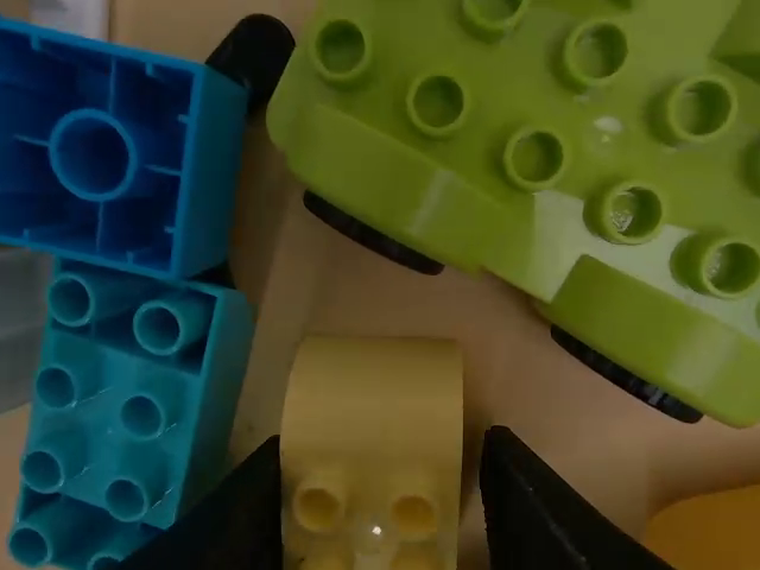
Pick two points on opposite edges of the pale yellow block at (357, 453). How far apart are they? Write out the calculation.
Real span ~ 3.1 cm
Edges: (282, 453), (461, 453)
Span in the image = 461 - 282 = 179 px
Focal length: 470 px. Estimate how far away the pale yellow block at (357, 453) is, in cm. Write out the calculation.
Depth = focal length * real span / span in the image = 470 * 3.1 / 179 = 8.1 cm
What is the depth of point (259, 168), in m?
0.10
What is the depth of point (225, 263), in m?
0.10
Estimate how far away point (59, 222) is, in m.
0.08
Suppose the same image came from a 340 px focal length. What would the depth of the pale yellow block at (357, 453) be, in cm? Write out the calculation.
Depth = focal length * real span / span in the image = 340 * 3.1 / 179 = 5.9 cm
